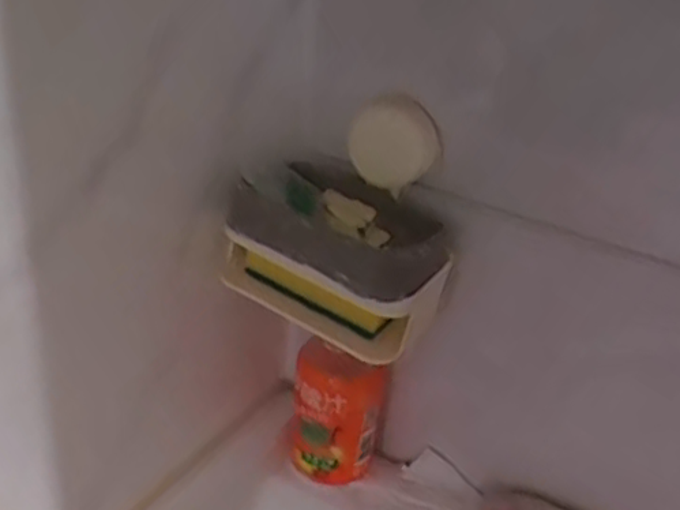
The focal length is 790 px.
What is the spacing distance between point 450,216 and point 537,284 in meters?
0.072

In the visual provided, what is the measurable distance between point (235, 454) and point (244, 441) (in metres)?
0.014

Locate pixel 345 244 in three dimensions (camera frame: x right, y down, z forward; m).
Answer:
(0.003, -0.006, 0.443)

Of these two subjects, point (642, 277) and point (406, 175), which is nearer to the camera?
point (642, 277)

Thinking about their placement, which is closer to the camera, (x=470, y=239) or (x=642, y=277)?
(x=642, y=277)

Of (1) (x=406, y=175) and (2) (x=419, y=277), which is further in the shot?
(1) (x=406, y=175)

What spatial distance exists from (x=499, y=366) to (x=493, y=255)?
0.284 feet

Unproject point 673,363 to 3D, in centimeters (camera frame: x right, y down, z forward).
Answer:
(20.6, 6.7, 48.6)

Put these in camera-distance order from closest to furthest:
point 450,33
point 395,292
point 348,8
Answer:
point 395,292, point 450,33, point 348,8

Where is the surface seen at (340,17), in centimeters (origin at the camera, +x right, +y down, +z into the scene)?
(0.0, -16.5, 54.9)

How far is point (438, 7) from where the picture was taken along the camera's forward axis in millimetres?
479

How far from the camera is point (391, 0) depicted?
509 millimetres

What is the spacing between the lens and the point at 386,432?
60.8 cm

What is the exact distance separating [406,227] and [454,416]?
165 millimetres

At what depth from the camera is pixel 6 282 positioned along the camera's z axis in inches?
15.53

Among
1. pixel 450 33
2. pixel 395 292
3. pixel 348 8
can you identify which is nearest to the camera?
pixel 395 292

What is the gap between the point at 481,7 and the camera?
17.79 inches

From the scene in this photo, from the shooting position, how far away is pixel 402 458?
1.986ft

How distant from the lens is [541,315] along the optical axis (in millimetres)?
525

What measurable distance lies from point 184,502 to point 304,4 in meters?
0.385

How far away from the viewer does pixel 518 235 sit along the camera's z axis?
1.652 feet

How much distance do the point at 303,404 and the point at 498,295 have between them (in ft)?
0.518

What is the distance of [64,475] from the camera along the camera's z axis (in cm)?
45.7
